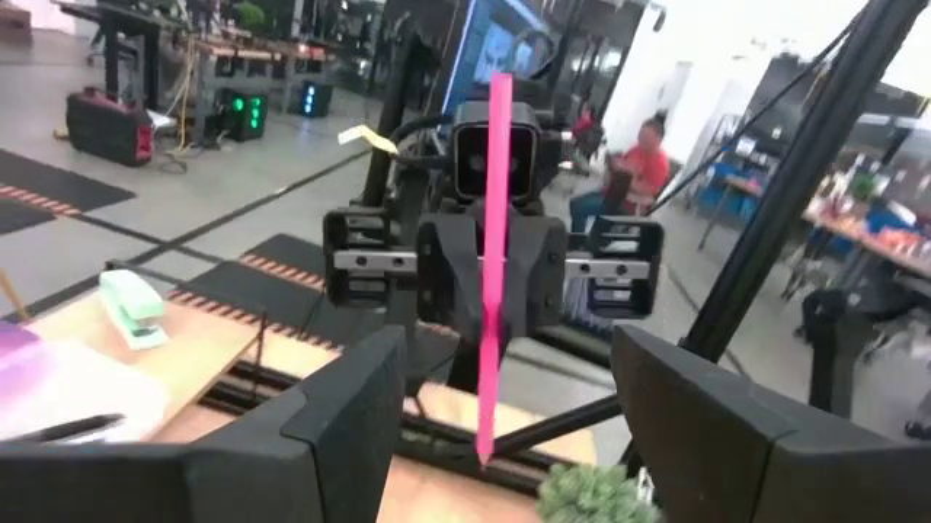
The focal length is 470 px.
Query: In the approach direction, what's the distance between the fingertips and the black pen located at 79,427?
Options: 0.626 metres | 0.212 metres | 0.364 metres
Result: 0.212 metres
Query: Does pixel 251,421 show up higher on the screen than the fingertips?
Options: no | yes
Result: no
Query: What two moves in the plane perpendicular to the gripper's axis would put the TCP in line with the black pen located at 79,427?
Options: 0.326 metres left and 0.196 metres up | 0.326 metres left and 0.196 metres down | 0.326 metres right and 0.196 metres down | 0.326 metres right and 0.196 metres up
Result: 0.326 metres left and 0.196 metres down
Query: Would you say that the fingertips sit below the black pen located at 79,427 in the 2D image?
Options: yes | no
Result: no
